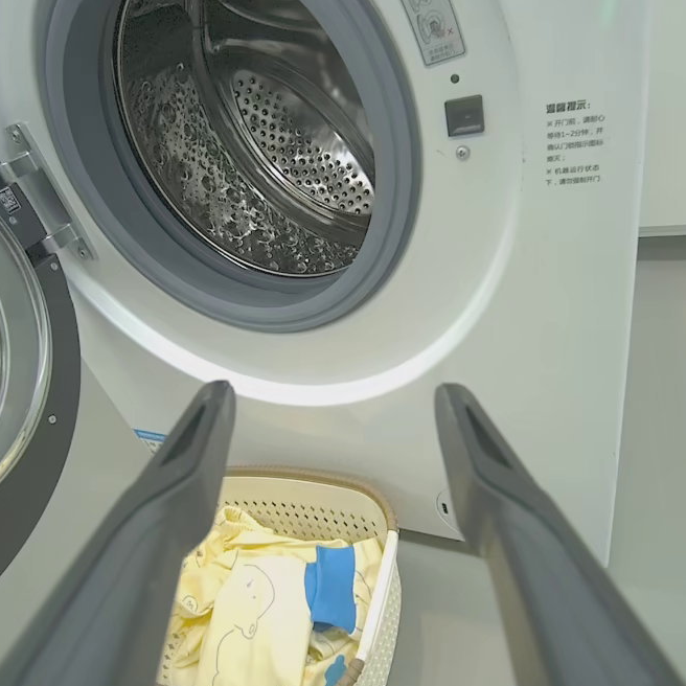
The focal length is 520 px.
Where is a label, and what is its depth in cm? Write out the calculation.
Pixel: (577, 123)
Edges: (576, 99), (576, 185)
Apparent span = 185 - 99 = 86 px
True span ≈ 4.2 cm
Depth = focal length · true span / apparent span = 520 · 4.2 / 86 = 25.4 cm
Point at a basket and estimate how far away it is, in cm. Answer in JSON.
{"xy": [317, 505], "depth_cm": 52.3}
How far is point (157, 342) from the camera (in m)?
0.529
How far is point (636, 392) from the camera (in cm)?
65.8
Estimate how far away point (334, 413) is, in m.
0.472
